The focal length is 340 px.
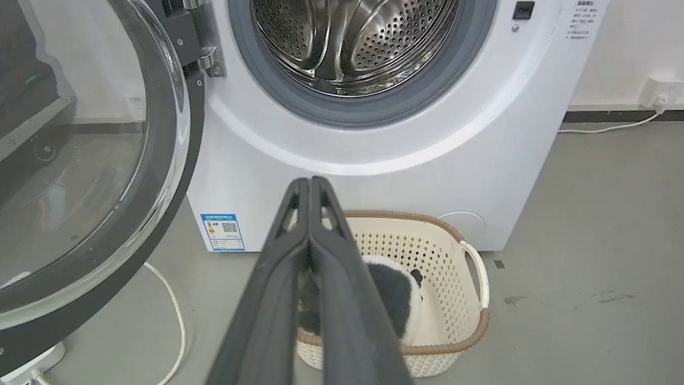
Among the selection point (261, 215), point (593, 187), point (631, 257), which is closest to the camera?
point (261, 215)

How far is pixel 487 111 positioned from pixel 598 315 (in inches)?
17.29

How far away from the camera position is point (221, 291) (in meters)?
0.66

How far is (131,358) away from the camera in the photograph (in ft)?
1.84

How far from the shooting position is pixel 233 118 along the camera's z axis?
500 mm

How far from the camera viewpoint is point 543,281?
2.245ft

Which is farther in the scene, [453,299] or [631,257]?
[631,257]

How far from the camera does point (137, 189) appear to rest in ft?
1.18

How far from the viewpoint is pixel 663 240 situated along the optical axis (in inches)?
29.66

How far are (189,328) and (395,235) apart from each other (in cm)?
41.0

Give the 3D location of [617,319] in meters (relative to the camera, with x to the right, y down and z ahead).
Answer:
(0.490, 0.226, 0.624)

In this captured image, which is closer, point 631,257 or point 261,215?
point 261,215

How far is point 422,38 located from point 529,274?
1.692 feet

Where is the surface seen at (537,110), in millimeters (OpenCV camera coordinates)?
(278, -116, 484)

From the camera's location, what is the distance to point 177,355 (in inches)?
22.29

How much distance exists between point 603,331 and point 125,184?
77.8cm

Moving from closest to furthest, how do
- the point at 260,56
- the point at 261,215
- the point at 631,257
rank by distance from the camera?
1. the point at 260,56
2. the point at 261,215
3. the point at 631,257

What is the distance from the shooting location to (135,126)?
0.34 meters

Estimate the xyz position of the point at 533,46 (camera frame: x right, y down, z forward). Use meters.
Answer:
(0.252, -0.192, 0.438)

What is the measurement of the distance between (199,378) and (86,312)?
0.25m

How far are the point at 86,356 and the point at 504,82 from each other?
812 mm

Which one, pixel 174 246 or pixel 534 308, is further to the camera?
pixel 174 246

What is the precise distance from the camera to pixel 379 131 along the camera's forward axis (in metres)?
0.52
